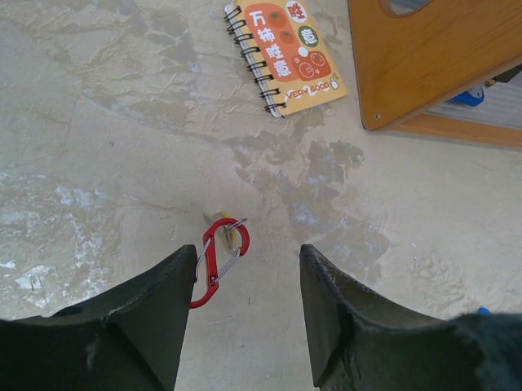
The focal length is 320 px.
With respect to the gripper tips, the lateral displacement of the spiral notebook is 0.033 m to the right.
Along the tool axis, the spiral notebook sits beyond the tool tip by 0.185 m.
